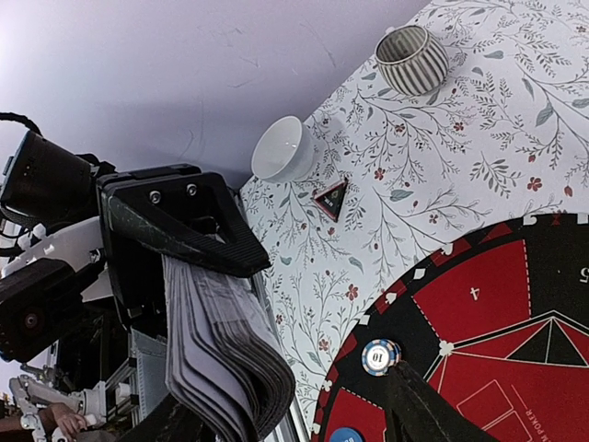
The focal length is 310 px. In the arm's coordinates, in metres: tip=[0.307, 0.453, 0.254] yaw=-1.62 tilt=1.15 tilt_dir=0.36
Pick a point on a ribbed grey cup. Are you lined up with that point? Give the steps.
Ribbed grey cup: at (411, 59)
Where the gripper would land if lowered vertically: (300, 380)
Gap right in the picture ≈ 0.058 m
Gap up in the picture ≈ 0.346 m
Picture right, in the arm's axes = (cos(yaw), sin(yaw)) = (cos(-1.62), sin(-1.62)) = (-0.049, -0.999)
Picture up, in the arm's axes = (-sin(yaw), cos(yaw)) = (0.999, -0.049)
Move = gap right × picture right + gap up × picture up = 0.058 × (-0.049, -0.999) + 0.346 × (0.999, -0.049) = (0.343, -0.075) m
Target = tip + move = (0.307, 0.453) + (0.343, -0.075) = (0.650, 0.378) m
Length of the move = √(0.343² + (-0.075)²) = 0.351 m
Lined up (within 0.02 m)? 0.351 ≥ 0.02, so no
